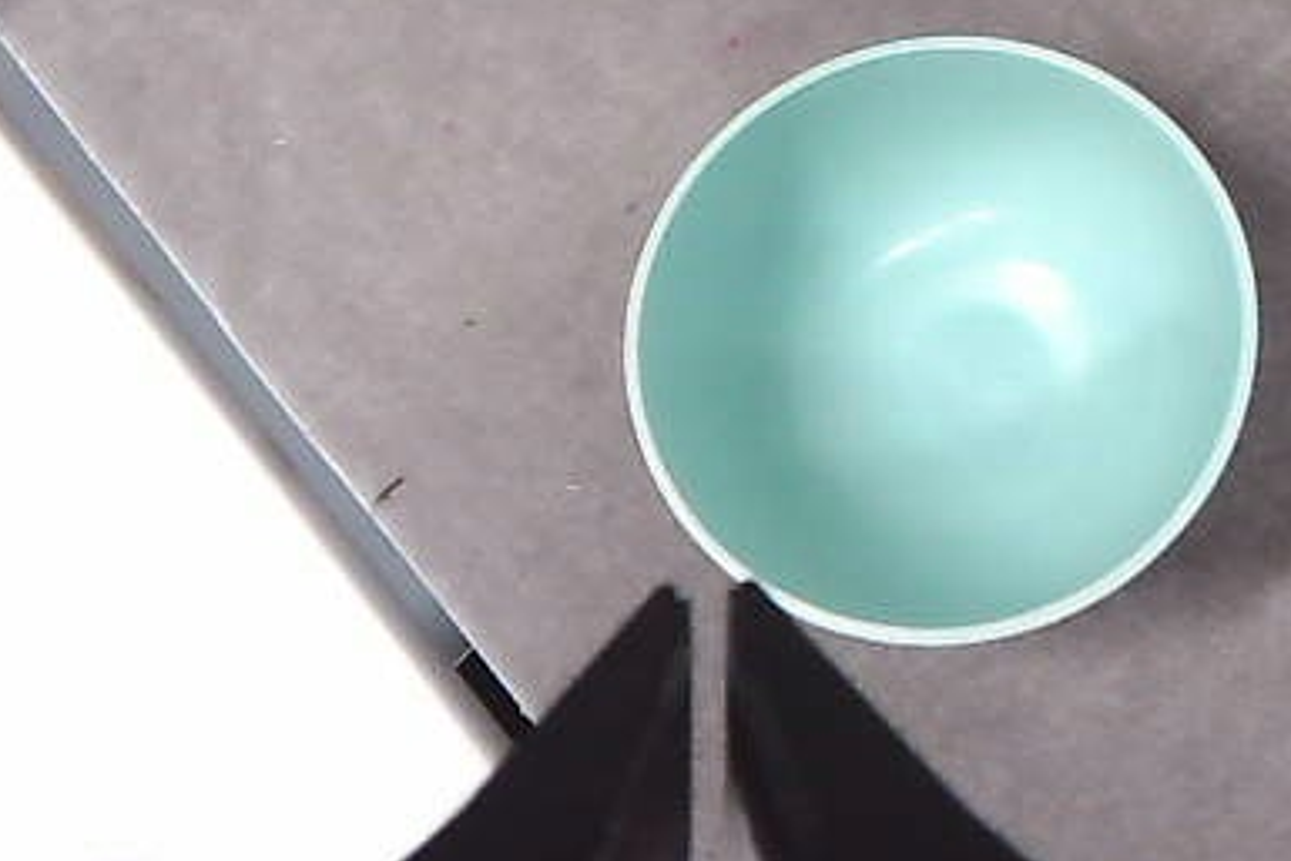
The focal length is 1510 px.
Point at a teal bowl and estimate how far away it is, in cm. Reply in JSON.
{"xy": [937, 343], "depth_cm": 33.8}
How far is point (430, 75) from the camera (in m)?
0.41
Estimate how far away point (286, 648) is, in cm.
36.5
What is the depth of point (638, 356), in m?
0.30
